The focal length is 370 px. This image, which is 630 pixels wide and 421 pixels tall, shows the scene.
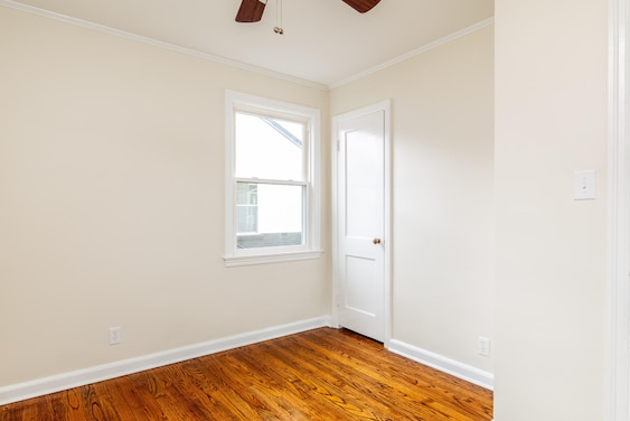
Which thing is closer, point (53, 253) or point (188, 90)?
point (53, 253)

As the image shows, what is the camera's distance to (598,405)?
1524 millimetres

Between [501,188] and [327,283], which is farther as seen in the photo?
[327,283]

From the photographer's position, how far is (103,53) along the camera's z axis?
8.94 feet

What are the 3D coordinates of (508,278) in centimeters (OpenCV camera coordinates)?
(99, 35, 184)

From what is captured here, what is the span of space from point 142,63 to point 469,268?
2.92m

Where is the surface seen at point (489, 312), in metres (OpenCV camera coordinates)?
(1.23, 0.72, 2.53)

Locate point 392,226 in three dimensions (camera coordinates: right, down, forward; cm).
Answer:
(69, 15, 323)

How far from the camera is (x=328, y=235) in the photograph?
3.94 m

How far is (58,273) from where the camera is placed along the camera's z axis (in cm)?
254

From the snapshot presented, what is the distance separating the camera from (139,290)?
2843mm

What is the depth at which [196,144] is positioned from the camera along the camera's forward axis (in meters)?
3.12

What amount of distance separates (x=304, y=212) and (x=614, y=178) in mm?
2743

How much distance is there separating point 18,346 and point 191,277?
46.2 inches

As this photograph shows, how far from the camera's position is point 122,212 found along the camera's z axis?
2781 millimetres

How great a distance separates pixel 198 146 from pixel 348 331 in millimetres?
2293

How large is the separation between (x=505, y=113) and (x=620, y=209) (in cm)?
69

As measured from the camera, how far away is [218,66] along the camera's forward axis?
10.7 ft

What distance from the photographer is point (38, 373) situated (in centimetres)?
246

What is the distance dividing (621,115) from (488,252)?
126cm

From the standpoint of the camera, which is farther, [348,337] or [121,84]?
[348,337]

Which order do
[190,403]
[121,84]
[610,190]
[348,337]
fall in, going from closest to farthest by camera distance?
[610,190] → [190,403] → [121,84] → [348,337]

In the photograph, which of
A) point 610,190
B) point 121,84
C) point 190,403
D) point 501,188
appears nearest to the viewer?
point 610,190
